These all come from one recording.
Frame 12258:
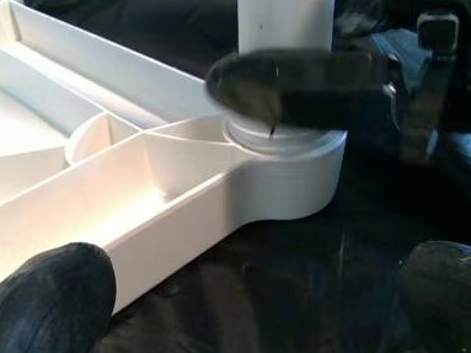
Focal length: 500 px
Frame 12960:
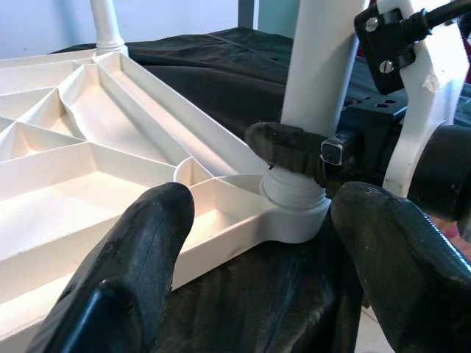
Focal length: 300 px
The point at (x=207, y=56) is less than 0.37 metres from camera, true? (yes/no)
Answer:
no
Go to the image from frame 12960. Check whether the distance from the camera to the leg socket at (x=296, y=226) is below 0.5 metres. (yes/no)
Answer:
yes
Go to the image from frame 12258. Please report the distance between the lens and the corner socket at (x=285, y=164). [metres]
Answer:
0.216 metres
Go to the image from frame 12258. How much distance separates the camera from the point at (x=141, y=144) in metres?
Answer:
0.228 metres
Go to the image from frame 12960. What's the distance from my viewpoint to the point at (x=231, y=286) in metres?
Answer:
0.186 metres
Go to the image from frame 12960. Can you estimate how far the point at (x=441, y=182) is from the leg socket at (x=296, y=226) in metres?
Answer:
0.094 metres
